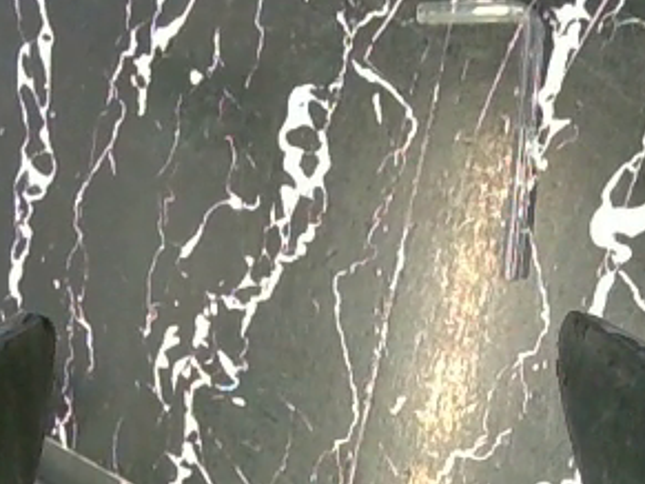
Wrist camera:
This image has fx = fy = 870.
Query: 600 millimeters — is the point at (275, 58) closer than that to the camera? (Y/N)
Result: Y
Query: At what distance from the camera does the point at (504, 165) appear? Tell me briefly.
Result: I'd estimate 307 millimeters.
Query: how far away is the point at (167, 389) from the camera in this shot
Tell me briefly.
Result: Maybe 400 millimeters.
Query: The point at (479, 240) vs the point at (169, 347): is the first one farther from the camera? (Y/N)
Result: N
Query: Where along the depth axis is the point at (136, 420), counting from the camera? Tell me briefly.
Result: 411 millimeters from the camera.
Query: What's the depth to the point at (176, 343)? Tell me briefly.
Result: 395 millimeters, roughly.
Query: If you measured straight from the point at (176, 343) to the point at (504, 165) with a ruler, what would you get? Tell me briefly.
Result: They're about 173 millimeters apart.
